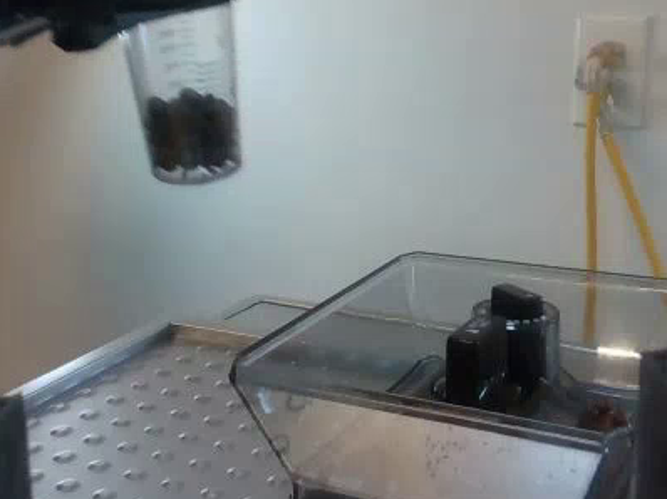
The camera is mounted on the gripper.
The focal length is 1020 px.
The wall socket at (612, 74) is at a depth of 1150 mm.
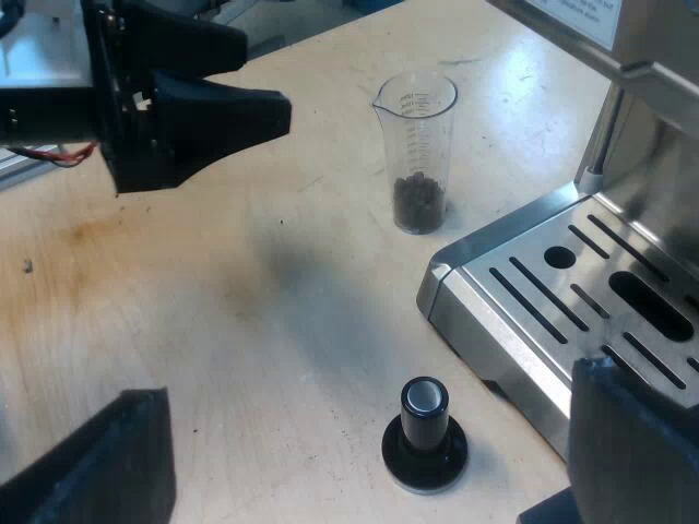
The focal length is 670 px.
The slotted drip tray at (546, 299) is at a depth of 394 mm.
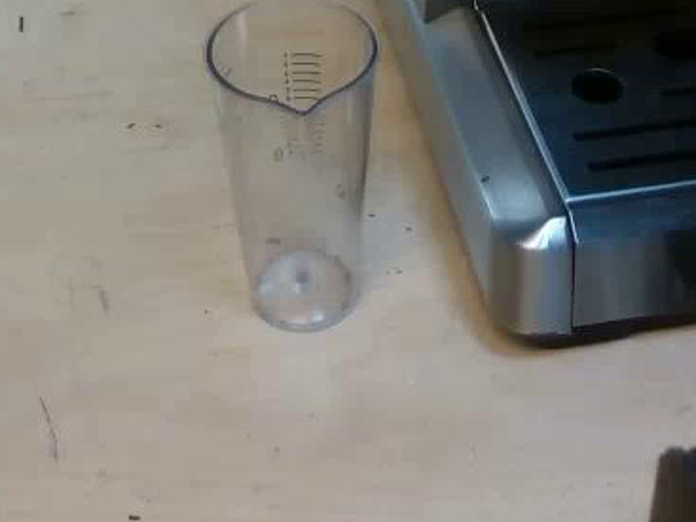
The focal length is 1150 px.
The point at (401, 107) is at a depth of 499 mm.
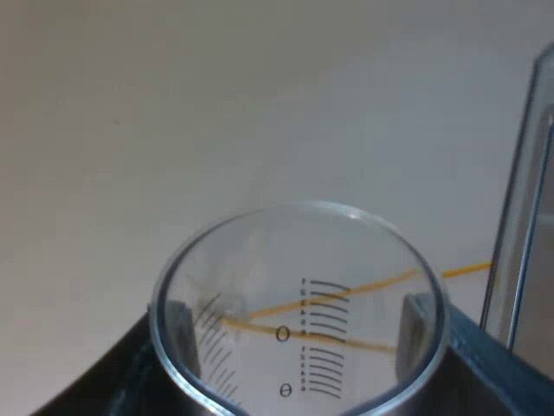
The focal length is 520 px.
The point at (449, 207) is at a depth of 1006 mm.
